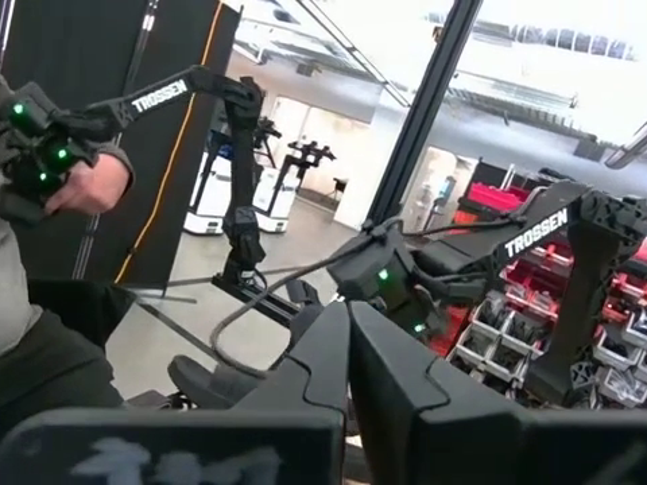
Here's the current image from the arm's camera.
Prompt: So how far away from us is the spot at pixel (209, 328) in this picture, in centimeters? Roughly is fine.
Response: The spot at pixel (209, 328) sits about 230 centimeters away.

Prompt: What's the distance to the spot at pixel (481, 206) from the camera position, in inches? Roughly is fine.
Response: It's roughly 93 inches from the lens.

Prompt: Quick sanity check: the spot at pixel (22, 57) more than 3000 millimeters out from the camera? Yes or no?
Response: no

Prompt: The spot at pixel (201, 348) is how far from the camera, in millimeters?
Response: It's 2071 millimeters away.

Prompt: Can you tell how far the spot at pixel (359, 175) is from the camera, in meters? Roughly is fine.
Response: Roughly 4.58 meters from the viewpoint.

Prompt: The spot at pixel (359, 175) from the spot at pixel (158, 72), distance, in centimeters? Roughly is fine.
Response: They're about 295 centimeters apart.

